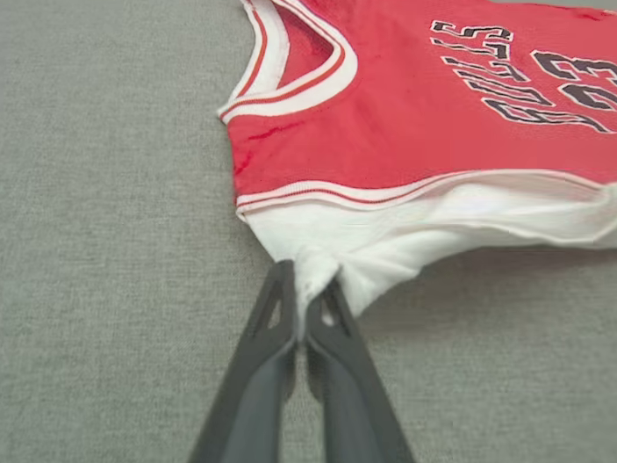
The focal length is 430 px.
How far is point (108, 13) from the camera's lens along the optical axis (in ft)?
1.001

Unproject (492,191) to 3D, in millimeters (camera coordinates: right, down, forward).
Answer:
(80, -17, 189)

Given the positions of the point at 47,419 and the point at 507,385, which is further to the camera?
the point at 507,385

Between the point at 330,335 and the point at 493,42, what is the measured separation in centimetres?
33.1

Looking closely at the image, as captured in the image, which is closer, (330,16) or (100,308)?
(100,308)

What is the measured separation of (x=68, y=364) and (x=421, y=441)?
13.3 cm

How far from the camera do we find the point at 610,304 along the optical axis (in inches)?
7.88

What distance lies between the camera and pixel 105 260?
176 mm

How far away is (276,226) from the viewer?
0.185 m

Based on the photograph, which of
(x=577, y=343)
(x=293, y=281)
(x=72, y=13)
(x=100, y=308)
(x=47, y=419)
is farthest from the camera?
(x=72, y=13)

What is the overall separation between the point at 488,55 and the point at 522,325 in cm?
21.3

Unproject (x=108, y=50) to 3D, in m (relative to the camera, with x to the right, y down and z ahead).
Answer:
(-0.129, -0.117, 0.270)

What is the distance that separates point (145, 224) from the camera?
189 millimetres

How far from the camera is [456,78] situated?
28.0 centimetres

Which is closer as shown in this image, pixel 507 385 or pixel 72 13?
pixel 507 385

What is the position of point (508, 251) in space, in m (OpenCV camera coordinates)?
(0.096, 0.010, 0.209)

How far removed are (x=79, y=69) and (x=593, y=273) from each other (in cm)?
30.3

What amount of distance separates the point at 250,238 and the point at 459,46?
9.05 inches

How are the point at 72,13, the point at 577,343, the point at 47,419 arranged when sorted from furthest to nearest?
the point at 72,13, the point at 577,343, the point at 47,419

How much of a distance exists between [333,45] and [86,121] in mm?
163

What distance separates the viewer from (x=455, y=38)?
32.7 centimetres

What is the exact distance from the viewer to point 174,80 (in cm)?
25.5

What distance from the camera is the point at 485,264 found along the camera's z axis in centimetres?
20.3
